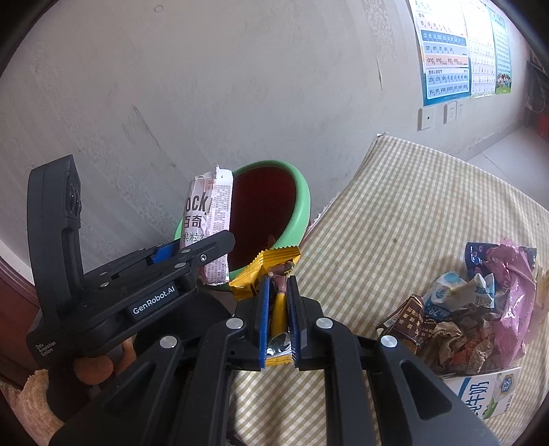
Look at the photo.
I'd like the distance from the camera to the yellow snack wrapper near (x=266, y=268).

~12.7 centimetres

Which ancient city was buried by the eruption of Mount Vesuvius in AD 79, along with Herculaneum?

Pompeii

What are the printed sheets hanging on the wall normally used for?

They look like calendars, which are used for keeping track of dates.

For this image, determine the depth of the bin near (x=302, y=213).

~27.2 centimetres

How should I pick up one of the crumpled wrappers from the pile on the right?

Pinch a raised fold gently and lift it slowly so the others don't come along with it.

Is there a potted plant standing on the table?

No, there isn't.

